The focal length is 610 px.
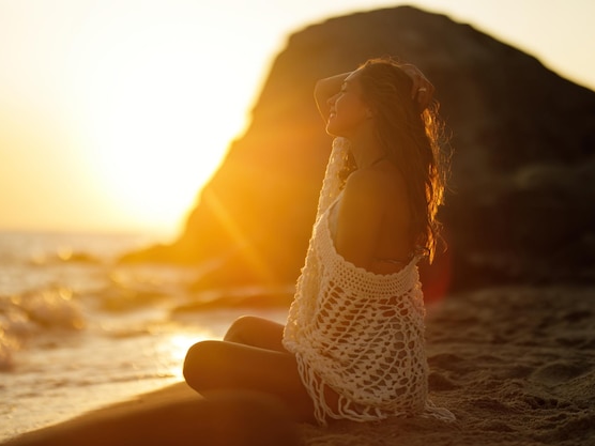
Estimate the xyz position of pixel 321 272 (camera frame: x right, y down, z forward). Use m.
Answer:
(0.12, 0.24, 2.95)

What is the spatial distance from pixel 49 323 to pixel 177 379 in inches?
205

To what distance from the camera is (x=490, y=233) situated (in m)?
13.0

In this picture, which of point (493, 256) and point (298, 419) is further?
point (493, 256)

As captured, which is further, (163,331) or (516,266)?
(516,266)

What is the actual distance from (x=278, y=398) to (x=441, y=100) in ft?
56.5

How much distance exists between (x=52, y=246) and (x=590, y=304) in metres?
67.5

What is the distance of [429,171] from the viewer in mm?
3111

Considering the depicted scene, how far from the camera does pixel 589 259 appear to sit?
11954 mm

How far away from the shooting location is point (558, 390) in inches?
139

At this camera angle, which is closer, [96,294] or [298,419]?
[298,419]

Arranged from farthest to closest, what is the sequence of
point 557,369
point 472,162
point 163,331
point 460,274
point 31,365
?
point 472,162, point 460,274, point 163,331, point 31,365, point 557,369

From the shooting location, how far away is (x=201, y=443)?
2.17 meters

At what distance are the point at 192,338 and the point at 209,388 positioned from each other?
520cm

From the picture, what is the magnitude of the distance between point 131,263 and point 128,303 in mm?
27249

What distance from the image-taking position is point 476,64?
803 inches

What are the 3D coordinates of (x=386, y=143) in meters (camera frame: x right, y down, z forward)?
(0.42, -0.37, 2.90)

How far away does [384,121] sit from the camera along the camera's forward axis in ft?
9.56

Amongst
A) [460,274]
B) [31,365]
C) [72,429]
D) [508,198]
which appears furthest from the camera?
[508,198]

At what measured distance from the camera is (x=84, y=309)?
1284cm

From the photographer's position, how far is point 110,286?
17.3m

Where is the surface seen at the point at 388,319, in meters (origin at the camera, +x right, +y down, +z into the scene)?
(0.43, 0.45, 2.88)

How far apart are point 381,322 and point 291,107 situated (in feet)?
68.5
